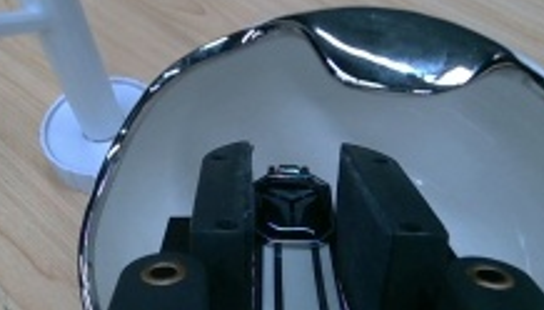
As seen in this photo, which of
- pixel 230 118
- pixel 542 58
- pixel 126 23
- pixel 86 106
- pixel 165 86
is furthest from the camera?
pixel 126 23

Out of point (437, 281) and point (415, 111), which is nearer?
point (437, 281)

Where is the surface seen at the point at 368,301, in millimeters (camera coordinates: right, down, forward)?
(14, 22, 80)

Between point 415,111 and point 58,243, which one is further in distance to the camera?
point 58,243

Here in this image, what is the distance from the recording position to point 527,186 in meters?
0.143

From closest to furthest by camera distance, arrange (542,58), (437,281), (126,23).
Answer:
(437,281) < (542,58) < (126,23)

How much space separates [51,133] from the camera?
0.812 feet

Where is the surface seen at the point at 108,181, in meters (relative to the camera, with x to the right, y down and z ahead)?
(-0.043, 0.007, 0.141)

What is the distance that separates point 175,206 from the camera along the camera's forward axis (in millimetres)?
175

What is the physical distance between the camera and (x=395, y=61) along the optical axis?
0.400ft

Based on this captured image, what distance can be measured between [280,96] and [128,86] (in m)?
0.129

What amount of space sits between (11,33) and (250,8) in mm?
163

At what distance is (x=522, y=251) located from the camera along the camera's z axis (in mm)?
149

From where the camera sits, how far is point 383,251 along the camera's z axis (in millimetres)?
76

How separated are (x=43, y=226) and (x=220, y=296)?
0.608 ft

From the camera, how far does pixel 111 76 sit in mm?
288

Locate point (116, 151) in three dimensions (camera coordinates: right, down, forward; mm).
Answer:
(-42, -1, 143)

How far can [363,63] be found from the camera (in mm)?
123

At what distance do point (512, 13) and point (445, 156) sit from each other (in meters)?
0.179

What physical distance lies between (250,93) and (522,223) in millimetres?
83

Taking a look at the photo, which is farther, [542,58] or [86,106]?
[542,58]

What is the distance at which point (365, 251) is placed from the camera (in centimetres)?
8.2

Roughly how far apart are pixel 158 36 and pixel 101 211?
0.185 m
